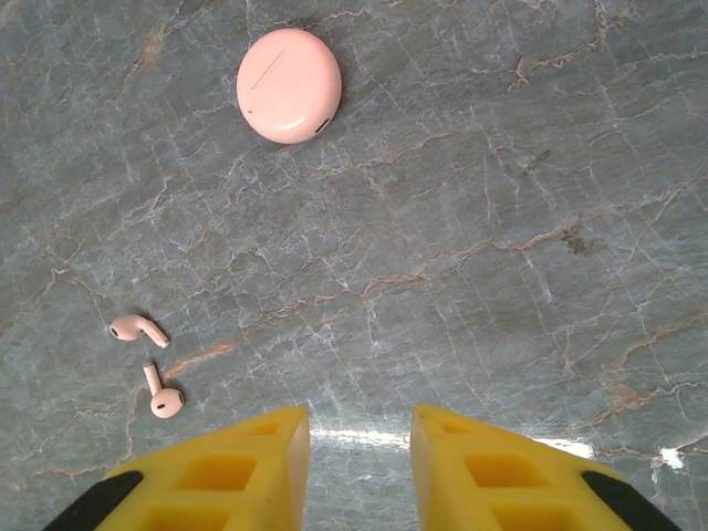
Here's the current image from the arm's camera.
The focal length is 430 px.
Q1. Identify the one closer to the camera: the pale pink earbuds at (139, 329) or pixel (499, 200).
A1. Between pixel (499, 200) and the pale pink earbuds at (139, 329), the nearer to the camera turns out to be pixel (499, 200).

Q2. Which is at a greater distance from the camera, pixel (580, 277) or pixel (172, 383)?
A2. Checking pixel (580, 277) against pixel (172, 383), the farther from the camera turns out to be pixel (172, 383).

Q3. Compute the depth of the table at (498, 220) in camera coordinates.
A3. The picture puts the table at (498, 220) at a depth of 18.3 cm.

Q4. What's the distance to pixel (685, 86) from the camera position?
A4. The distance between the lens and pixel (685, 86) is 15.8 cm.

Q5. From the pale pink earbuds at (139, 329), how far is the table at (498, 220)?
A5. The Euclidean distance from the pale pink earbuds at (139, 329) to the table at (498, 220) measures 20.2 cm.

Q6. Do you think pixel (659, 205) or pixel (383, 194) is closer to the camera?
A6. Measured from the camera, the closer of pixel (659, 205) and pixel (383, 194) is pixel (659, 205).

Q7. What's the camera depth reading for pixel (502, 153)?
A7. The depth of pixel (502, 153) is 18.0 cm.

